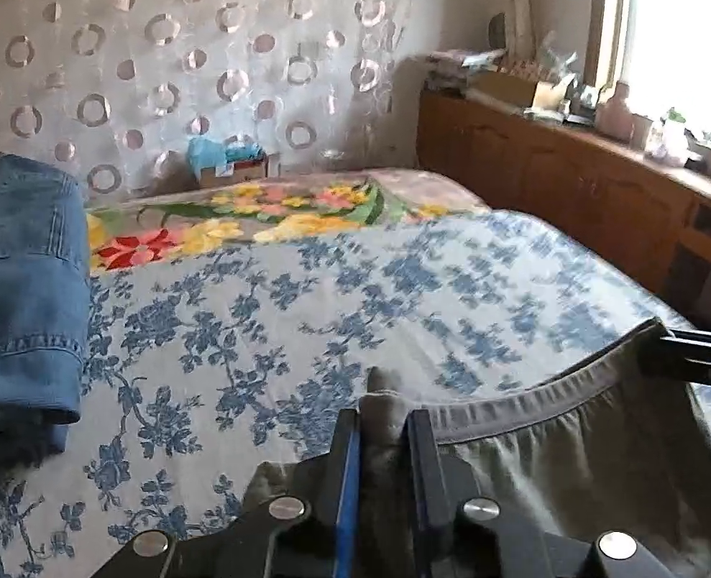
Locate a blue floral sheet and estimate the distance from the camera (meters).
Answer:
(324, 301), 0.346 meters

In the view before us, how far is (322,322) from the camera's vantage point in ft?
1.059

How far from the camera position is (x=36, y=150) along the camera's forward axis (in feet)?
4.692

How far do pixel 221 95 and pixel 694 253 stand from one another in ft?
6.064

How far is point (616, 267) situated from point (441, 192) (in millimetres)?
653

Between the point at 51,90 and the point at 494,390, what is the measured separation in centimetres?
191.8

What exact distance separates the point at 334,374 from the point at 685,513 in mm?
219

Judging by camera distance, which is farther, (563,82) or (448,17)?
(448,17)

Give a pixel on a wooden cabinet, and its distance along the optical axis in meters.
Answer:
(612,193), 1.281 meters

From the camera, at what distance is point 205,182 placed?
5.270ft

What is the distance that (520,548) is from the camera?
59 millimetres

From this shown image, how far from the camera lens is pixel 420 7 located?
5.909ft

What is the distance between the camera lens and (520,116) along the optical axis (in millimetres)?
1569

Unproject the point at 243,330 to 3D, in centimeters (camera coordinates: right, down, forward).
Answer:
(-8.1, 2.9, 31.2)

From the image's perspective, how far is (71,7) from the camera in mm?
1218

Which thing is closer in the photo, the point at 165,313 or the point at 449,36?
the point at 165,313

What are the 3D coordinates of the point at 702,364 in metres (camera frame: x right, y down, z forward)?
(0.169, 0.035, 0.166)

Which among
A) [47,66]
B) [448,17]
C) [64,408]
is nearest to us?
[64,408]

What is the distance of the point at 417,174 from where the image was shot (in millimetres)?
1498
